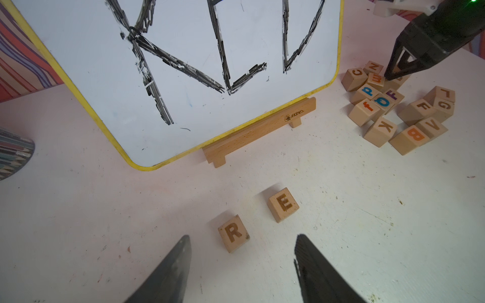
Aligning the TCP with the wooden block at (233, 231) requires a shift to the left.
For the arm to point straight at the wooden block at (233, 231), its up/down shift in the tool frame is 0.087 m down.
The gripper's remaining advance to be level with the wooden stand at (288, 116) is 0.188 m.
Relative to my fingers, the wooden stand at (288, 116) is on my right.
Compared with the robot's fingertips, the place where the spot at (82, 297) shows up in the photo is lower.
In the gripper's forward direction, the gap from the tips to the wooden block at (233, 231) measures 0.078 m.
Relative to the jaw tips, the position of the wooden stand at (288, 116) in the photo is higher.
